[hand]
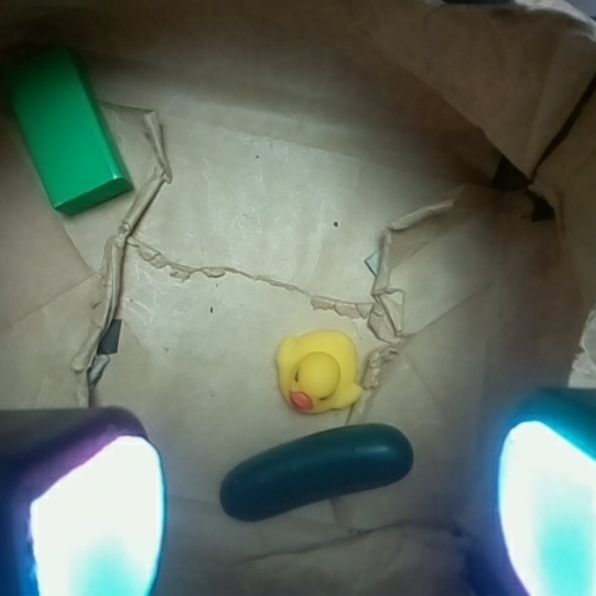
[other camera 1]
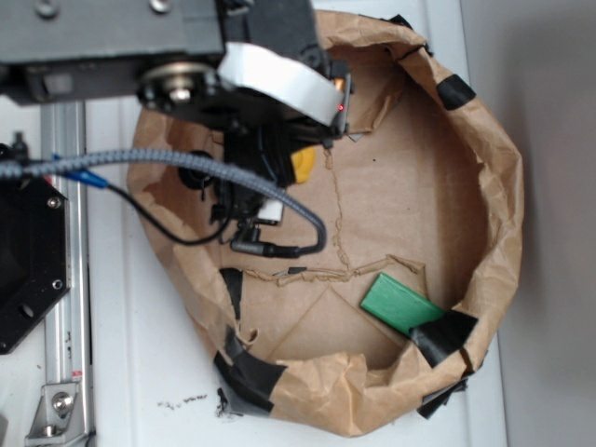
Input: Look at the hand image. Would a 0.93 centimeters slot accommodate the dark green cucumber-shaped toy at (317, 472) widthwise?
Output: no
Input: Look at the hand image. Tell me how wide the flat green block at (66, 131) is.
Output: 3.1 centimeters
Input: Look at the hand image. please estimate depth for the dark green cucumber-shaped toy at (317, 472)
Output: 15.7 centimeters
